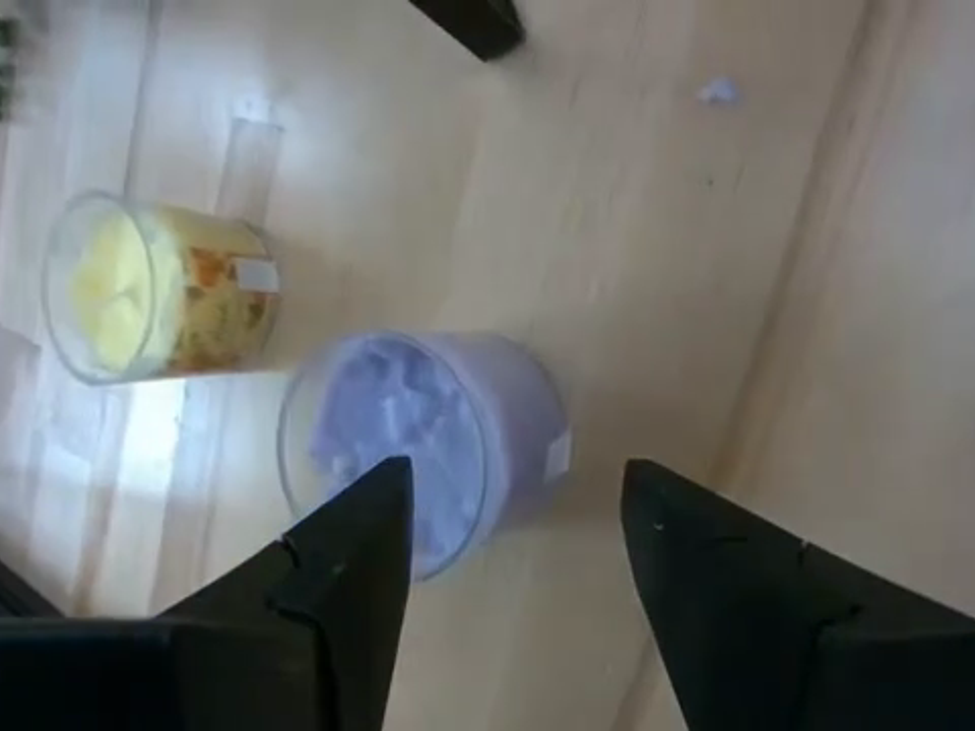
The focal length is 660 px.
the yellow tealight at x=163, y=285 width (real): 4.5cm
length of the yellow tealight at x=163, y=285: 7.1cm
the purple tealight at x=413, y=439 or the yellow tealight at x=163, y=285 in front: The purple tealight
